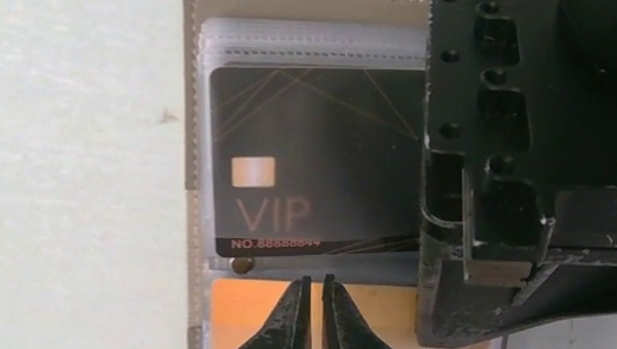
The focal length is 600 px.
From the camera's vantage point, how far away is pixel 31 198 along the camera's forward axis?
168mm

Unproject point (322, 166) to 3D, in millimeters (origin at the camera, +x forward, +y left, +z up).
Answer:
(162, -4, 2)

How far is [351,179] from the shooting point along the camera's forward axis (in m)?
0.164

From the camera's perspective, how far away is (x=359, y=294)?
171 millimetres

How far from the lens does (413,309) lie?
17.3 centimetres

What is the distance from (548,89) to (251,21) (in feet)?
0.266

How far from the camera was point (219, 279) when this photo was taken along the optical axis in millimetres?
168

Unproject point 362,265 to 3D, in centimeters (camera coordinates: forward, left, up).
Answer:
(17.0, -1.6, -2.6)

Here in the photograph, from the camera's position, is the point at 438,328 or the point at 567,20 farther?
the point at 438,328

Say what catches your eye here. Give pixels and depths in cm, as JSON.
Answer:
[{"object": "yellow-orange card", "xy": [244, 315], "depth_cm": 17.1}, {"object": "card holder", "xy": [196, 86], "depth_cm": 15.5}, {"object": "dark card", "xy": [311, 155], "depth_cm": 16.1}]

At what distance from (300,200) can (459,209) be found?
68 mm

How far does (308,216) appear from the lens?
6.51 inches

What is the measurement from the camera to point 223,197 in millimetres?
161

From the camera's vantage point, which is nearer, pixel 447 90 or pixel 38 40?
pixel 447 90

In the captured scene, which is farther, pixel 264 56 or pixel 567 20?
pixel 264 56

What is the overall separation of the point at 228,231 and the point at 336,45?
0.057m

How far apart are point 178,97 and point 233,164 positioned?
0.085ft

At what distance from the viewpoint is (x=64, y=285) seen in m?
0.175
